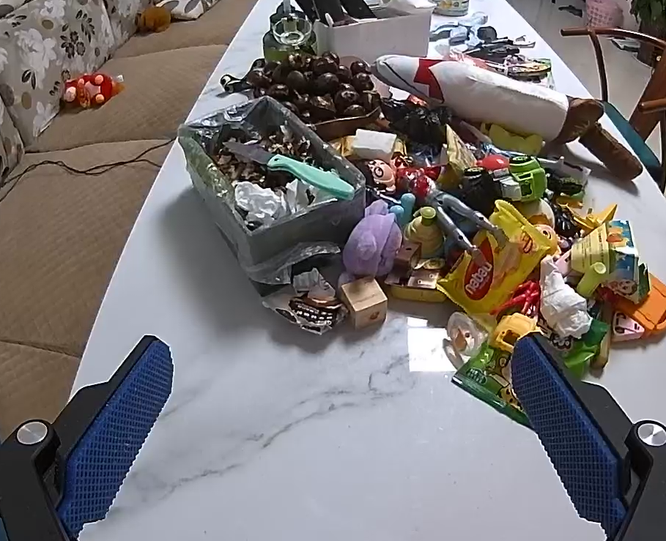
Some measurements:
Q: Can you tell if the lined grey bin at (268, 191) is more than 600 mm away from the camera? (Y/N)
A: N
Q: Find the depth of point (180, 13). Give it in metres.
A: 2.014 m
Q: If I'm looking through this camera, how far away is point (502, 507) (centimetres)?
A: 32.8 cm
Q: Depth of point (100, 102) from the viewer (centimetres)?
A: 147.5 cm
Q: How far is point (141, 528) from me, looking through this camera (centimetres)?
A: 32.3 cm
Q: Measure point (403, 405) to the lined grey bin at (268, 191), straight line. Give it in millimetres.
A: 251 mm
